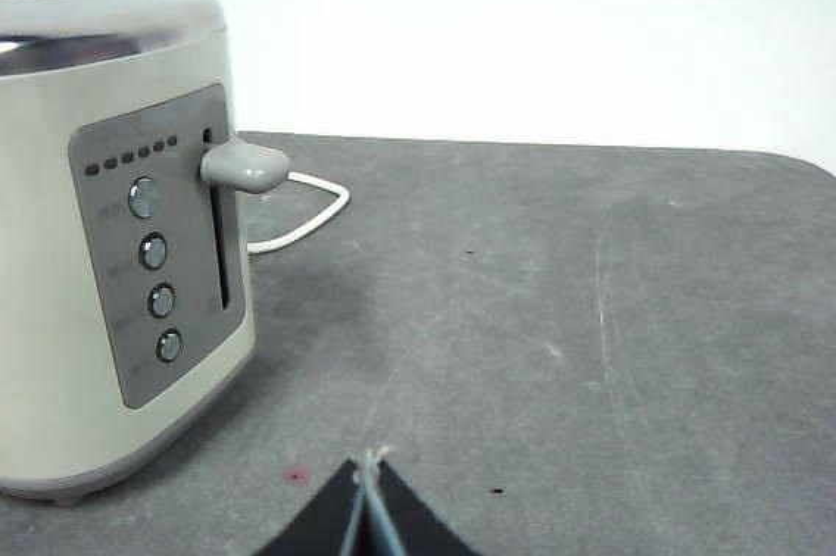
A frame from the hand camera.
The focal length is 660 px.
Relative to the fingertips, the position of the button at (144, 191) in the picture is higher.
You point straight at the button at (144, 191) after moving 3.2 in left and 1.5 in up.
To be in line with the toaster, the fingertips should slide 4.1 in left.
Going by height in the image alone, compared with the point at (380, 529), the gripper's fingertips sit higher.
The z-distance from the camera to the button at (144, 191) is 9.3 in.
